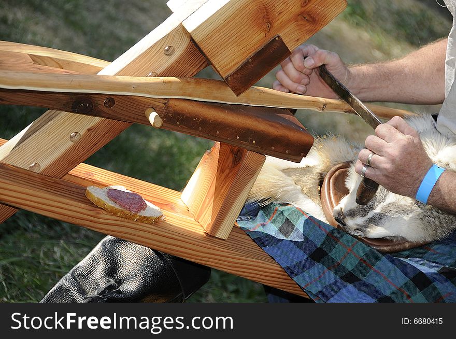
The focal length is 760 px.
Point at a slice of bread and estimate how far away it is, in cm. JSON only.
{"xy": [117, 209], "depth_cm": 115.8}
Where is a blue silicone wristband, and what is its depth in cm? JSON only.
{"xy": [428, 183], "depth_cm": 128.3}
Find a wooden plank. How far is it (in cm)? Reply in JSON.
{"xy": [222, 187], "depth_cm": 126.3}
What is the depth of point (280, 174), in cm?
141.4
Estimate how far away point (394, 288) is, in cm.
128.4
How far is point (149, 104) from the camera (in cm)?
109.4
